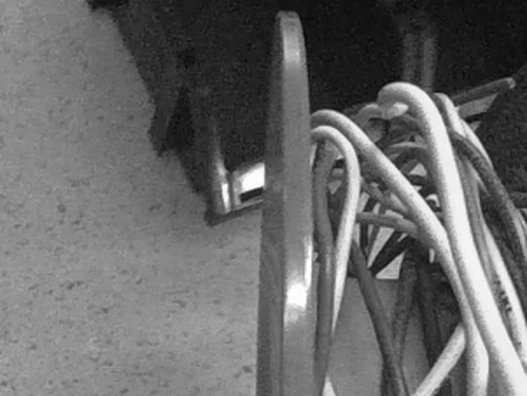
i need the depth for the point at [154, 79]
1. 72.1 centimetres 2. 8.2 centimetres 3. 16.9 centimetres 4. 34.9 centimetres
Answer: 4.
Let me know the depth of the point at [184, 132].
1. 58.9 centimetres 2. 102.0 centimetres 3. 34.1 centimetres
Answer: 3.
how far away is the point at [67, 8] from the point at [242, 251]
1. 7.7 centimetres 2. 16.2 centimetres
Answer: 2.
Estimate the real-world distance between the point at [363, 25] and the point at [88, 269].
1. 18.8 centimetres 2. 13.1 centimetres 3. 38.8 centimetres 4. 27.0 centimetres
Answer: 1.
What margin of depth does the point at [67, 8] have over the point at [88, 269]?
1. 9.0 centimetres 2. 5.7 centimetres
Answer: 2.
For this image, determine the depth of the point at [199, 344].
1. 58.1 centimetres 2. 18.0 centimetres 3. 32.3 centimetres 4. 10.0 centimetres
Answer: 3.
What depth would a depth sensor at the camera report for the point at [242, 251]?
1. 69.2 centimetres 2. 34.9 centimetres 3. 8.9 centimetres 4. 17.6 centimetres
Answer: 2.
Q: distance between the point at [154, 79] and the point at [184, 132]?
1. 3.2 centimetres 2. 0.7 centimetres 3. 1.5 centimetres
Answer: 1.
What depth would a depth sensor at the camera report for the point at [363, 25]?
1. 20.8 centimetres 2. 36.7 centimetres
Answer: 2.
